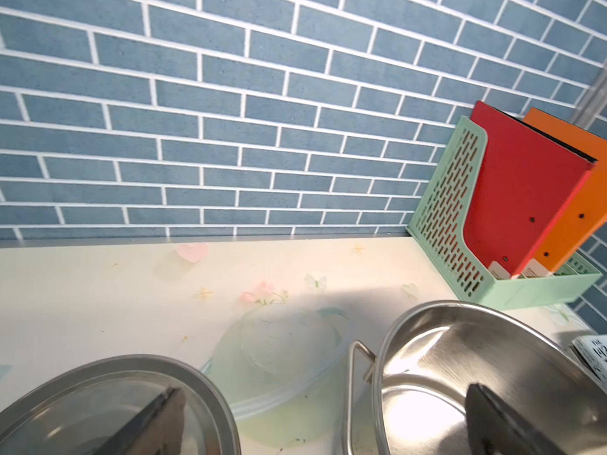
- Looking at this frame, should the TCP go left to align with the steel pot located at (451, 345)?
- No
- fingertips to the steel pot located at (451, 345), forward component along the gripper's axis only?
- Something like 7.8in.
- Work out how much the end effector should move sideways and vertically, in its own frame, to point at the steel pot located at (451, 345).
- You'd move 6.2in to the right and 7.8in down.
